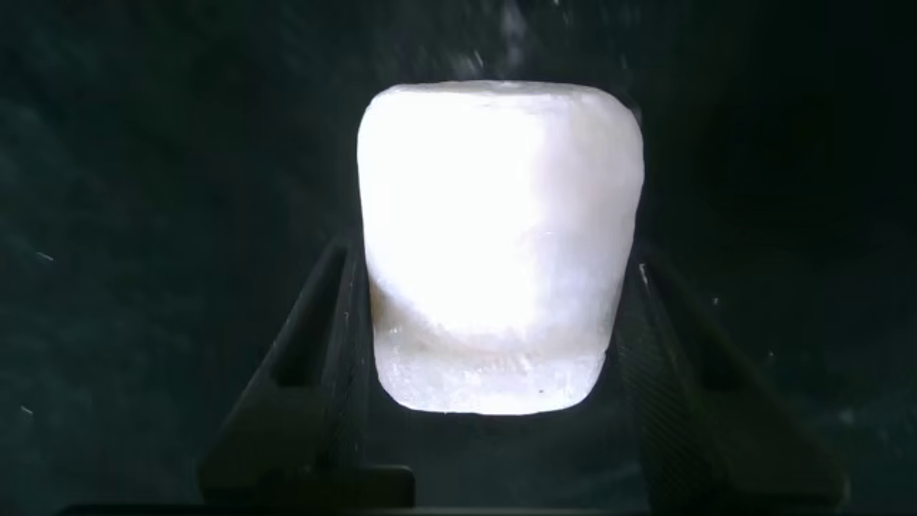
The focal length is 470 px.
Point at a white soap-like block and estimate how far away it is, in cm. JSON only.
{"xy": [502, 162], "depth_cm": 10.0}
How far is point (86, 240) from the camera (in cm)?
11.2
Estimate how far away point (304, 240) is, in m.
0.112
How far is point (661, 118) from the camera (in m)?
0.100
